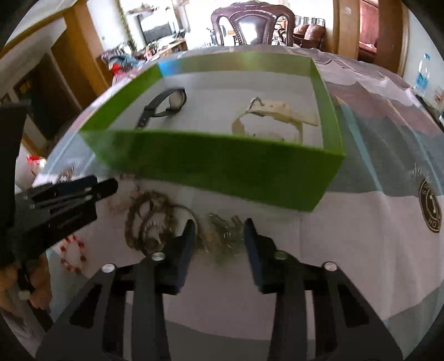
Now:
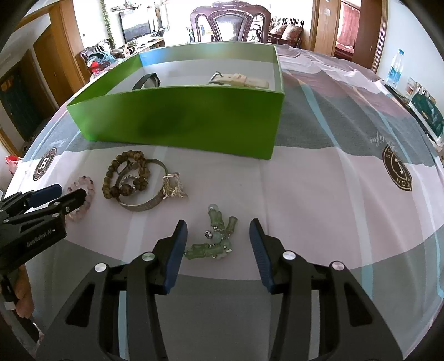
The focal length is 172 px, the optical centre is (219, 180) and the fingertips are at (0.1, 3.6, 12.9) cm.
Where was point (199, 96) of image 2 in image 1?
[236, 147]
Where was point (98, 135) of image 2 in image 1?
[114, 163]
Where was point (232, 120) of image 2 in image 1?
[277, 176]
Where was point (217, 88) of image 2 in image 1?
[260, 141]
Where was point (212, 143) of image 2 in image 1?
[248, 192]
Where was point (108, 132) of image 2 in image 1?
[125, 163]
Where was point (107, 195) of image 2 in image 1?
[131, 246]
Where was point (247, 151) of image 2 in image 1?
[287, 204]
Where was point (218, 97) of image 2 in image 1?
[260, 151]
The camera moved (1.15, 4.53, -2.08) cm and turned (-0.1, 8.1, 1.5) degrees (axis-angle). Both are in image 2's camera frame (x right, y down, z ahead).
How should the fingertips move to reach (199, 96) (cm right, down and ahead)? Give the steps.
Match in image 1: (236, 147)
Lens distortion: too large to triangulate
Depth by eye ~ 11.9 cm
Right of the camera ~ -1.6 cm
Down from the camera ~ -6.4 cm
From the fingertips = (right, down, depth) - fingertips = (-1.6, -6.4, 11.9) - (0.1, 3.6, 12.9) = (-1.7, -10.0, -1.0) cm
If I closed now, would that point be between the fingertips? no
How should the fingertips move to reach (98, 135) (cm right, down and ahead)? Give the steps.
Match in image 1: (114, 163)
Lens distortion: too large to triangulate
Depth by eye ~ 19.1 cm
Right of the camera ~ -17.2 cm
Down from the camera ~ -6.3 cm
From the fingertips = (right, down, depth) - fingertips = (-17.2, -6.3, 19.1) - (0.1, 3.6, 12.9) = (-17.3, -9.9, 6.2) cm
If I closed now, would that point be between the fingertips? no
